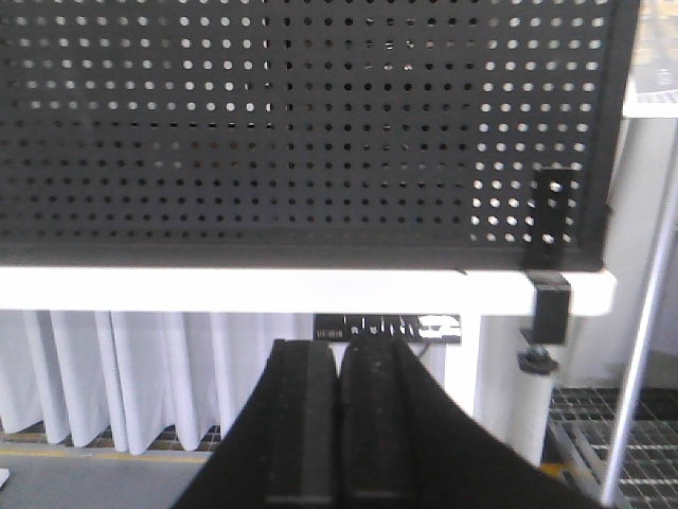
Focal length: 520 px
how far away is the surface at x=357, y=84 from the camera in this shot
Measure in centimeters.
42.2 centimeters.
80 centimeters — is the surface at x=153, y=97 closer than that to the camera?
Yes.
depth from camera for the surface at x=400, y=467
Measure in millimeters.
73 millimeters.
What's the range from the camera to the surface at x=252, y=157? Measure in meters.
0.442 meters.
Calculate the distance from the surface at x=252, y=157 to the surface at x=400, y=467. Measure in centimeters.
39.0 centimeters.
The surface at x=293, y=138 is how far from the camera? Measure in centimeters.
43.6 centimeters.
